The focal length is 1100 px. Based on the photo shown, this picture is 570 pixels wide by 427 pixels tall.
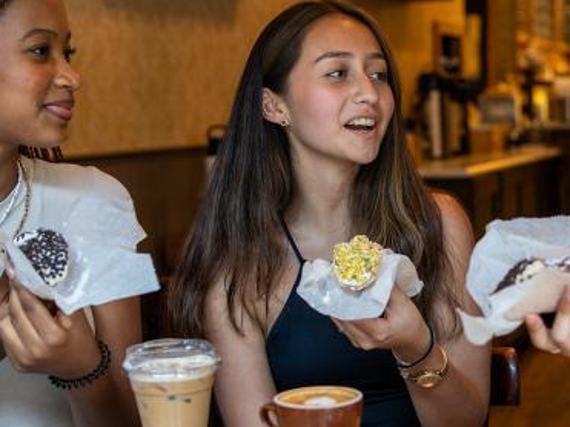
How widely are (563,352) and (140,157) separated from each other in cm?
295

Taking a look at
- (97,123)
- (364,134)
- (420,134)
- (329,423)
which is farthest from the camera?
(420,134)

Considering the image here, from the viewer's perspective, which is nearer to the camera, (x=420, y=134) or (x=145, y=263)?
(x=145, y=263)

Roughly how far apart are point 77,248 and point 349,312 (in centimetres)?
41

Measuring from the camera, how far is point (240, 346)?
1.95 metres

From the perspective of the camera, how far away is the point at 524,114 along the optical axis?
8.84 m

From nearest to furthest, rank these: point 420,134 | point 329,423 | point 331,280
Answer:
point 329,423
point 331,280
point 420,134

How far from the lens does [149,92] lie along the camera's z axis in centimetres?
418

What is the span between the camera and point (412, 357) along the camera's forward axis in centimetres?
173

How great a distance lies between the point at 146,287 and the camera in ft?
4.53

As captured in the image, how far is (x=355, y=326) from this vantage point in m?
1.59

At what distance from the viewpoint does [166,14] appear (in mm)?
4287

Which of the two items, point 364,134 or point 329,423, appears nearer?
point 329,423

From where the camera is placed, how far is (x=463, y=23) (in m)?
8.26

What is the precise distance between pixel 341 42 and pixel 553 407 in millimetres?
2981

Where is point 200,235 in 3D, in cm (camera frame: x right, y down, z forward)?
(-16, 4, 209)

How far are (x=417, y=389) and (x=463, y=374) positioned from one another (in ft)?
0.35

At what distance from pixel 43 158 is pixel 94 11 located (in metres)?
1.82

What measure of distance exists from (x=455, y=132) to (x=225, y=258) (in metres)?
5.02

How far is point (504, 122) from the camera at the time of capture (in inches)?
294

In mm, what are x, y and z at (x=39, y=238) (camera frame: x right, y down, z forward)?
(-290, 30, 1343)

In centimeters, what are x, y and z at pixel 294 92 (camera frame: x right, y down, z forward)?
(2, -23, 208)

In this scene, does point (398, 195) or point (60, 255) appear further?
point (398, 195)
